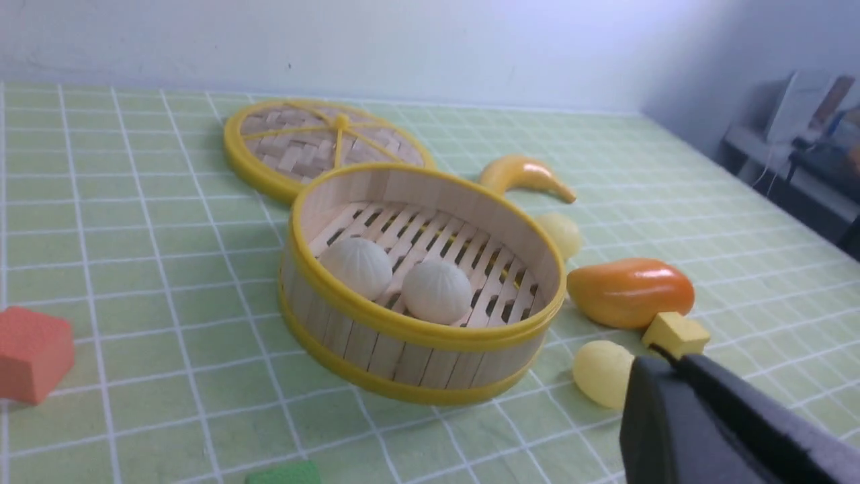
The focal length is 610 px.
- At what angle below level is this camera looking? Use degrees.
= 32
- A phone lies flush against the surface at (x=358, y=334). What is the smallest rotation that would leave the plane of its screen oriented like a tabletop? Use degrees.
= 89
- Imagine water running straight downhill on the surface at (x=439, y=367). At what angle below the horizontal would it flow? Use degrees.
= 87
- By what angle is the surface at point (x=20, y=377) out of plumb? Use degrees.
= 2
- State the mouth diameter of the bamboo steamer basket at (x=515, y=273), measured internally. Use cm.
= 20.4
